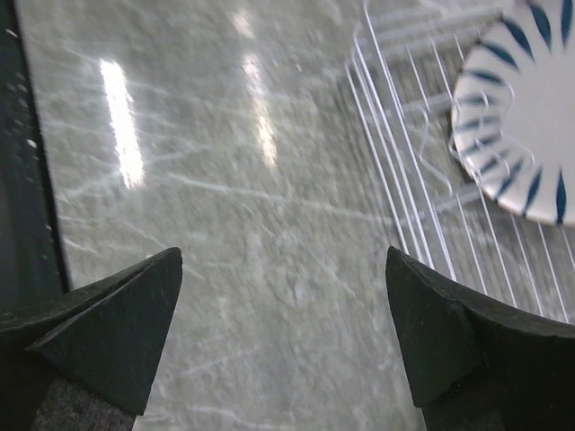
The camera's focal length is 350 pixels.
Prompt: How far into the scene is point (389, 206), counting from the camera?
Response: Its depth is about 38.3 cm.

Prompt: Distance, point (389, 206) to point (180, 101)?
Response: That's roughly 24.2 cm.

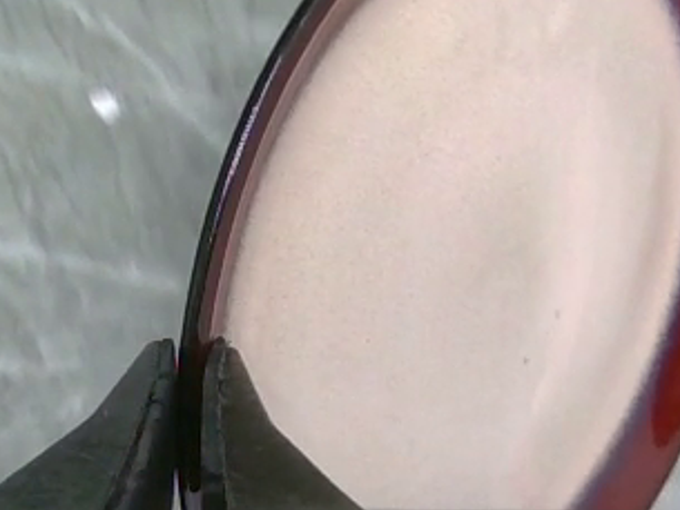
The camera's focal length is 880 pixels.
Prompt: How far into the scene is point (204, 63), counting from the camera?
Response: Its depth is about 23.5 cm.

Prompt: Distance, point (498, 493) to point (473, 174)?
Response: That's roughly 9.1 cm.

